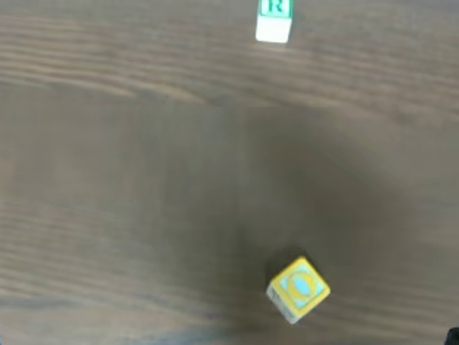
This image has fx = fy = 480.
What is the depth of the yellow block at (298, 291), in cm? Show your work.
Real size ≈ 3.1 cm
Edge pixels: (282, 270), (312, 308)
Size in the image = sqrt((312 - 282)^2 + (308 - 270)^2) = 48 px
Depth = focal length * real size / size in the image = 480 * 3.1 / 48 = 31.0 cm
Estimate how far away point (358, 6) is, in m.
0.460
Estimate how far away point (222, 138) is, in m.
0.397
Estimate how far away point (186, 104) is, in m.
0.411
